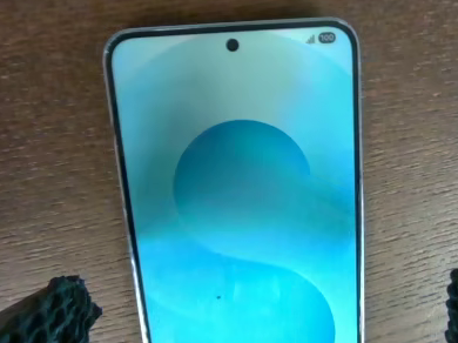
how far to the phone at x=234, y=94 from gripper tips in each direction Left by 1.0 cm, up by 4.2 cm and forward by 3.4 cm
